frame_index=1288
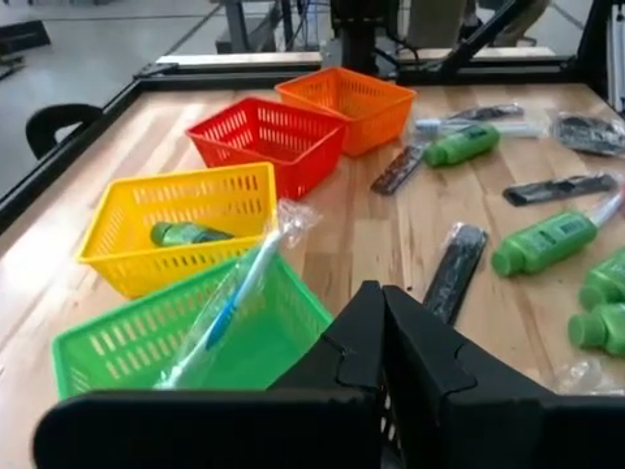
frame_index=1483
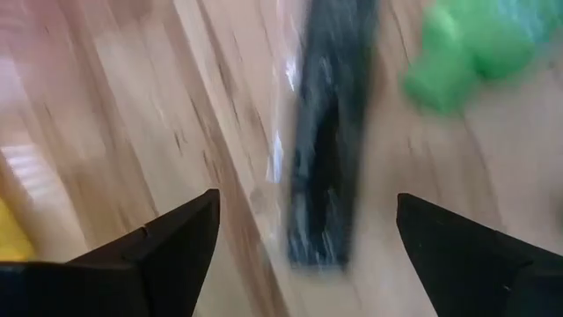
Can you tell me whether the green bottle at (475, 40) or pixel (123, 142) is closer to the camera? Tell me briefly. The green bottle at (475, 40) is closer.
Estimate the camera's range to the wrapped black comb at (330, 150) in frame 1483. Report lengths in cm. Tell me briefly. Close to 11.1 centimetres.
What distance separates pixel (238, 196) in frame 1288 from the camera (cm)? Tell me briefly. It's about 43.8 centimetres away.
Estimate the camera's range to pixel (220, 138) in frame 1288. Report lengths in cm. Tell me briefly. Estimated at 54.8 centimetres.
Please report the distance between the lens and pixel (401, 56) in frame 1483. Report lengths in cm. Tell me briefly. 10.9 centimetres or so.
